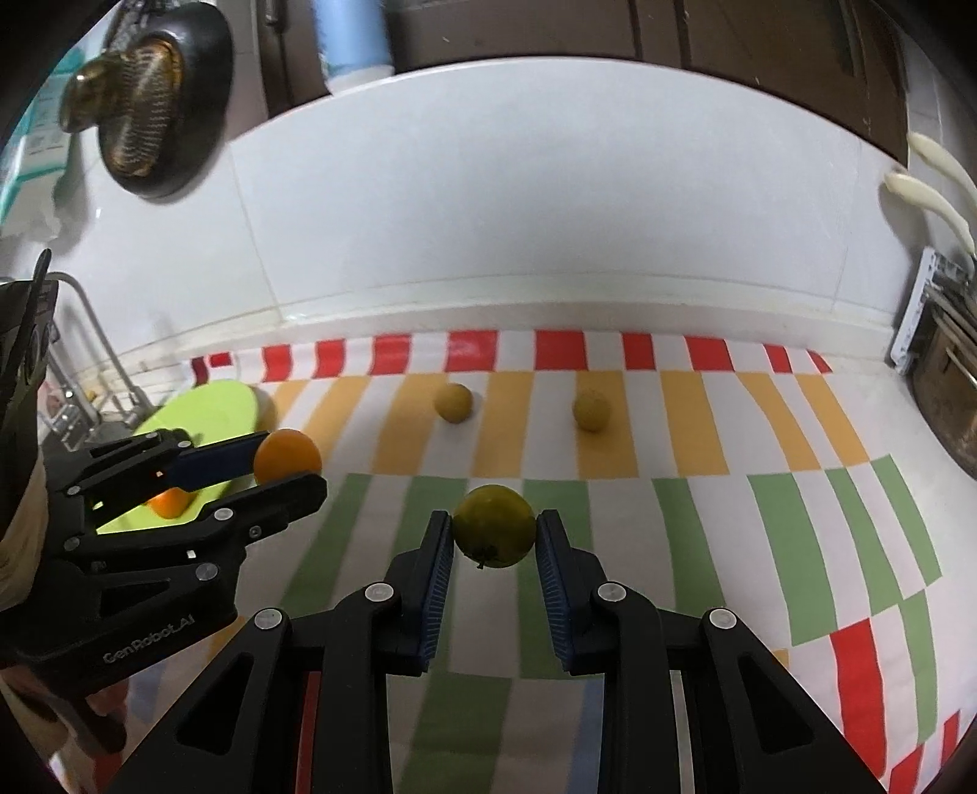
> Sweeping upward from the bottom border of the picture, would the greenish-yellow fruit at 493,524 be reached before the small yellow-green fruit at 452,400?
yes
> A helper must lay a rope straight from the camera to one object. Which requires the shortest rope, the small yellow-green fruit at 452,400 or the greenish-yellow fruit at 493,524?
the greenish-yellow fruit
